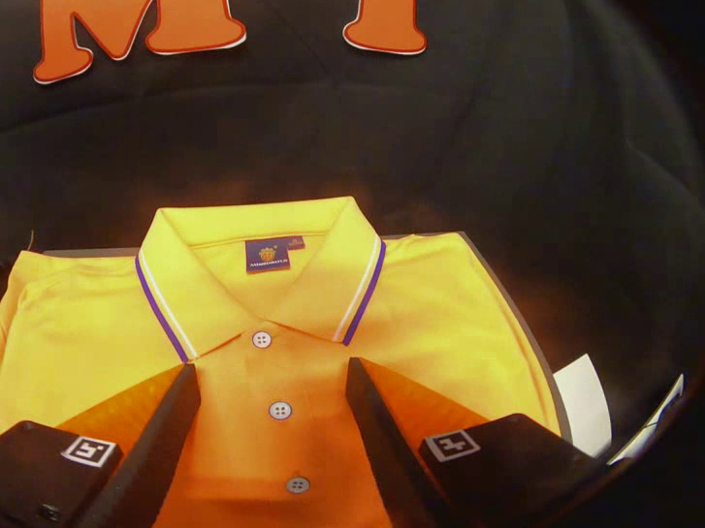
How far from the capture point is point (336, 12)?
1.174ft

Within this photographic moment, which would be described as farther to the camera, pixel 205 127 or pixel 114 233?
pixel 114 233

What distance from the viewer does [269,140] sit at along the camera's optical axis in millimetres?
510

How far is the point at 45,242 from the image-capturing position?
45.8cm

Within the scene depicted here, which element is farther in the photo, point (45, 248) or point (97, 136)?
point (45, 248)

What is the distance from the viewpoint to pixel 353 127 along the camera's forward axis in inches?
21.43

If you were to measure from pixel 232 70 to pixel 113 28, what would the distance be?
0.780ft

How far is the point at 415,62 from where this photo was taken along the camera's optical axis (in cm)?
47.4

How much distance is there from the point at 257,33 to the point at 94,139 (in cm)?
36.5

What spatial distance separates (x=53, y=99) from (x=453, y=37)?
79.0 centimetres

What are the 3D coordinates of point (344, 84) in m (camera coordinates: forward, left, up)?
(0.473, -0.007, 0.363)

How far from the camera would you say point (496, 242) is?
38.12 inches

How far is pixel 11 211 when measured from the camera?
14.26 inches

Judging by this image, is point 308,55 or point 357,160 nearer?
point 308,55

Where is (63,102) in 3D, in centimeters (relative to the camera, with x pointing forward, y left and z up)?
(28.4, 47.5, 32.3)

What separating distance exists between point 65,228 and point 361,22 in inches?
30.73

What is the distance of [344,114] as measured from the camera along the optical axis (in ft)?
1.70
